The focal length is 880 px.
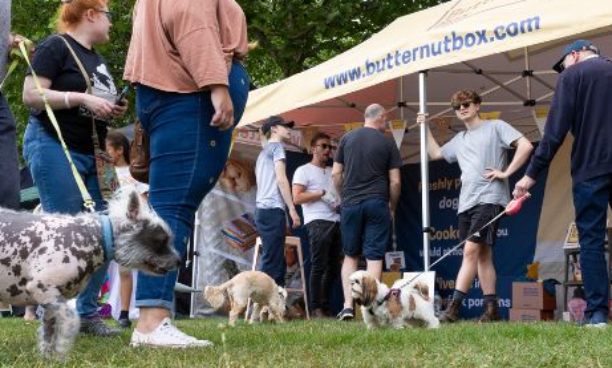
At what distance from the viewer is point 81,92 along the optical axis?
4.81 meters

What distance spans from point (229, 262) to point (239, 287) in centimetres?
362

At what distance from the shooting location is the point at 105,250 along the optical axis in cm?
337

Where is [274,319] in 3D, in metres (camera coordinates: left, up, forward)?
(0.32, -1.36, 8.99)

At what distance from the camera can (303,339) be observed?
438 cm

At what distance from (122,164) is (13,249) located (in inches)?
210

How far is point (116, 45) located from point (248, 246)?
249 inches

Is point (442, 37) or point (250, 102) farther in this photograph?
point (250, 102)

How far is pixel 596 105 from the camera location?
19.5 feet

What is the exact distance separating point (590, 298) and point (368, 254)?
104 inches

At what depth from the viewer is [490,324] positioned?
659 cm

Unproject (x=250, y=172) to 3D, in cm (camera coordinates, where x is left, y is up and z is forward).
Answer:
(80, 17, 1261)

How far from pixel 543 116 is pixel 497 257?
2.03 meters

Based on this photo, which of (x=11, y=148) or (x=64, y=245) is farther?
(x=11, y=148)

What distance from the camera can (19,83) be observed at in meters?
15.6

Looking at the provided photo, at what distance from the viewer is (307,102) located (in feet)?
29.9

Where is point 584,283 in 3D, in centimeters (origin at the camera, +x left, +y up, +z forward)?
(-190, -67, 606)

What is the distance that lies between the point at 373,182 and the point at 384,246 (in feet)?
1.97

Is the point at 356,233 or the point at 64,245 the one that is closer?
the point at 64,245

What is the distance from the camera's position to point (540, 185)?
10701mm

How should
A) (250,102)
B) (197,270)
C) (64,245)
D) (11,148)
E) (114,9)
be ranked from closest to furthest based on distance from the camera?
(64,245), (11,148), (250,102), (197,270), (114,9)

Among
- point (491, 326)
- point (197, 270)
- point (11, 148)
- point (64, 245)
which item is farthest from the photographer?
point (197, 270)

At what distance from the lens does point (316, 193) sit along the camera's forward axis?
962 centimetres
